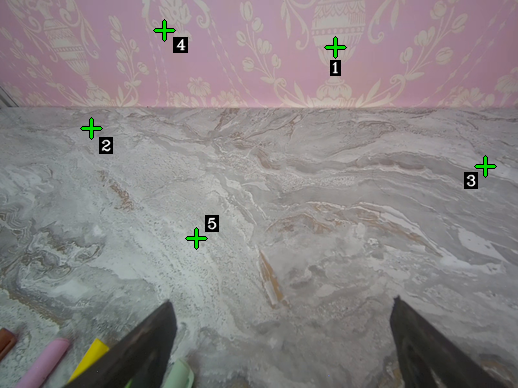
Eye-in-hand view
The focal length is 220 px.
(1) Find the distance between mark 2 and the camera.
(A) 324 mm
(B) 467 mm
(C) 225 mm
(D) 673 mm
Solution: B
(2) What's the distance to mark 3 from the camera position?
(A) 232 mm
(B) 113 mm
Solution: A
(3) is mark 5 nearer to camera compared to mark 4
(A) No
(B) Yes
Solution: B
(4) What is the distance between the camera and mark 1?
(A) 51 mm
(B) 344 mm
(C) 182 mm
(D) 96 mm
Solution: B
